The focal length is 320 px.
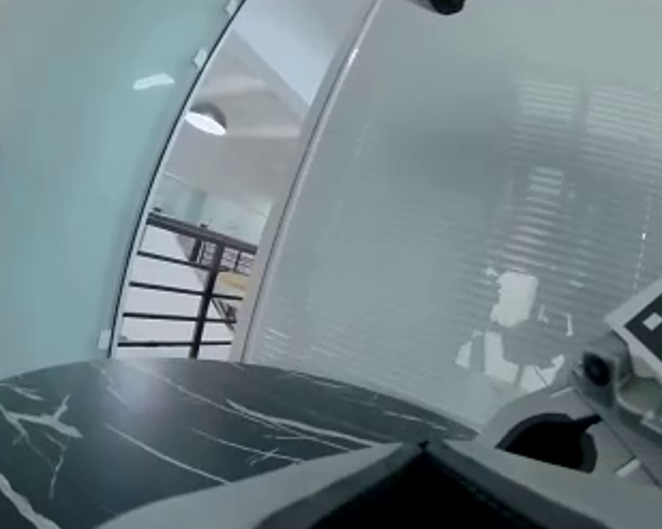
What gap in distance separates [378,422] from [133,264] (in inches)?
64.57

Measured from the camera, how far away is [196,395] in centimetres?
48.2

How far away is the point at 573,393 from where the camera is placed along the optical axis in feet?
0.505

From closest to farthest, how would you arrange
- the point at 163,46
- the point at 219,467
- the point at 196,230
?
the point at 219,467 → the point at 163,46 → the point at 196,230

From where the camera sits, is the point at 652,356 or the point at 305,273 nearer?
the point at 652,356

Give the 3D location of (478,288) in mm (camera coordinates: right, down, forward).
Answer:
(330, 51, 673)

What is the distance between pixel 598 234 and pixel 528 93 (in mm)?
420

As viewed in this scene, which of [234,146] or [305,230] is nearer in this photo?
[305,230]

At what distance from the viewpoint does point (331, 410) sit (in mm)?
552

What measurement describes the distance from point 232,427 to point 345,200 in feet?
2.164

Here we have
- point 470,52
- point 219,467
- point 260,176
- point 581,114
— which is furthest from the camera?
point 260,176

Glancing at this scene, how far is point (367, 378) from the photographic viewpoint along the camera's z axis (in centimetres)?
78.0

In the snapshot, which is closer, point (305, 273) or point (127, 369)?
point (127, 369)

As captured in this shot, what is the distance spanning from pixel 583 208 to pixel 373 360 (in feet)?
2.047

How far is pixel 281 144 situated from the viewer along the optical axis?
2613mm

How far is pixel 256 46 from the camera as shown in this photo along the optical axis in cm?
214.5

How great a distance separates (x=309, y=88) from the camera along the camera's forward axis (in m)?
2.481

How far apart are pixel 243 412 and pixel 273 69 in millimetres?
2540

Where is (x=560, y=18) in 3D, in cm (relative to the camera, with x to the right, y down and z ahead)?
(60.3, -75.0, 66.4)

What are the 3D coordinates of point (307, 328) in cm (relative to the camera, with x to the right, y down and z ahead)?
(-6.8, 17.6, 90.2)

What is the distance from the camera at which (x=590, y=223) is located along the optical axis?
55.9cm

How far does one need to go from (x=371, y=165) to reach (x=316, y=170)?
18.9 cm

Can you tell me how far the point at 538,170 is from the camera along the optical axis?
642 millimetres
